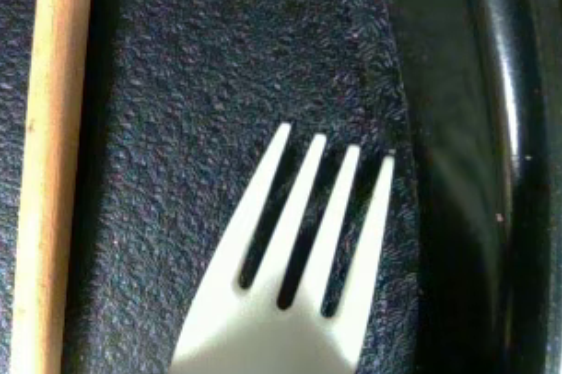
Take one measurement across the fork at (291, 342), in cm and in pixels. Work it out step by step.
Real size ≈ 2.6 cm
Edge pixels: (190, 308), (356, 364)
Size in pixels = √((356 - 190)² + (364 - 308)²) = 175 px
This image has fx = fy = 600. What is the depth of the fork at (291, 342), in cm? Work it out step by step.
Depth = focal length × real size / size in pixels = 600 × 2.6 / 175 = 8.9 cm
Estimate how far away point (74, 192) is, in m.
0.096
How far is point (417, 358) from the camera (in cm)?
9.6
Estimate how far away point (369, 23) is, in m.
0.084
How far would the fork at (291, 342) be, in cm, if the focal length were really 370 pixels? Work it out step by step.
Depth = focal length × real size / size in pixels = 370 × 2.6 / 175 = 5.5 cm
